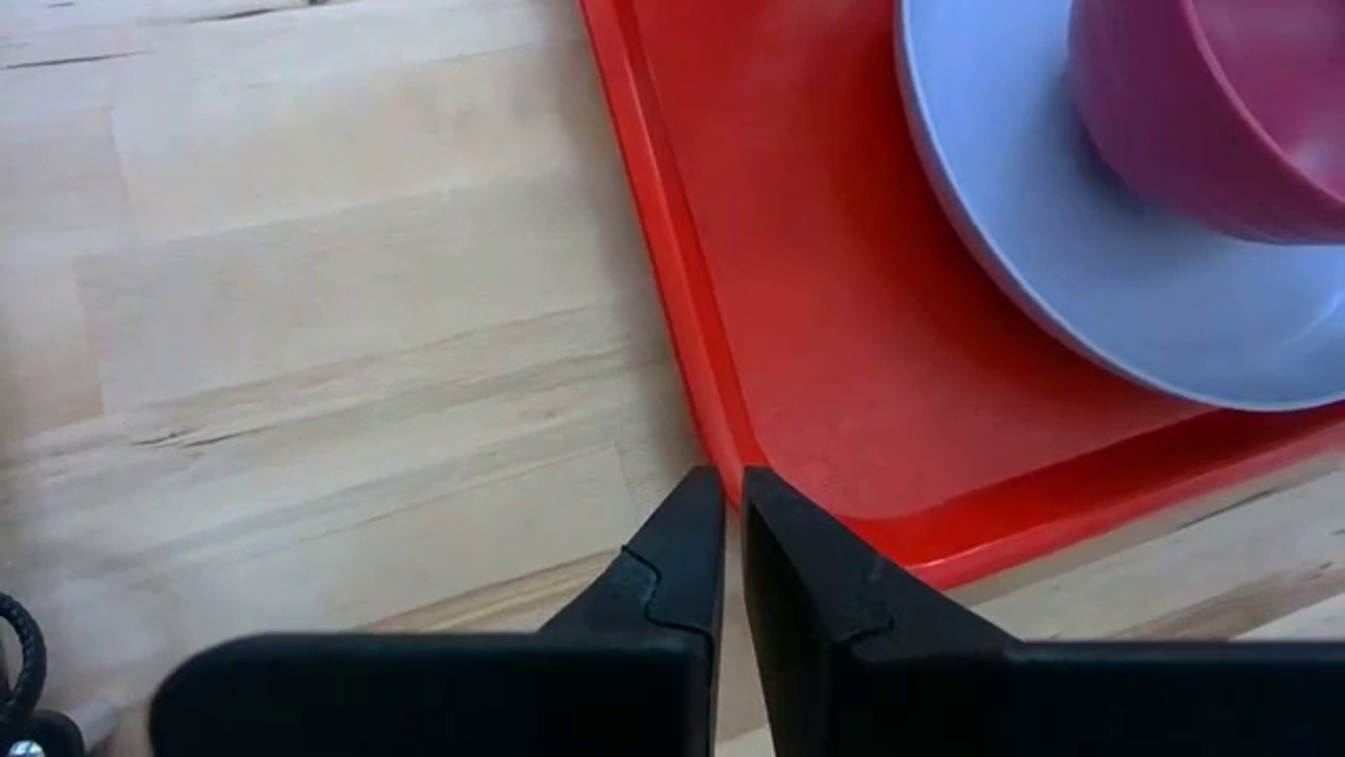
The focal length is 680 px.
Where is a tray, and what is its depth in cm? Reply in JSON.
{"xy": [879, 385], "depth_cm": 23.4}
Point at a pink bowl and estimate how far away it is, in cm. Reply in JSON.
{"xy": [1207, 76], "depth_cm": 17.2}
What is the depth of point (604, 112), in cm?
22.8
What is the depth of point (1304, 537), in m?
0.264
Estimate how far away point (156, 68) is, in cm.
20.4
